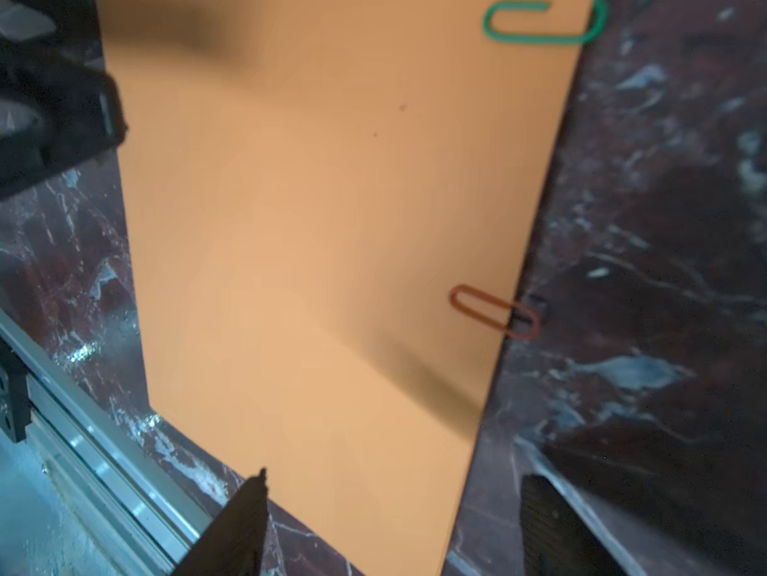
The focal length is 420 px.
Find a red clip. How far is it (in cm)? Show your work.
Position in the image: (462, 287)
Edges: (449, 292), (540, 331)
Apparent size = √((540 - 449)² + (331 - 292)²) = 99 px
Real size ≈ 2.2 cm
Distance from the camera = focal length · real size / apparent size = 420 · 2.2 / 99 = 9.3 cm
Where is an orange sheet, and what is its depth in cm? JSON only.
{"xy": [333, 159], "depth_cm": 11.2}
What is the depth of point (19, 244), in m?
0.232
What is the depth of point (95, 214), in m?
0.182
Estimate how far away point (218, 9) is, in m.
0.117
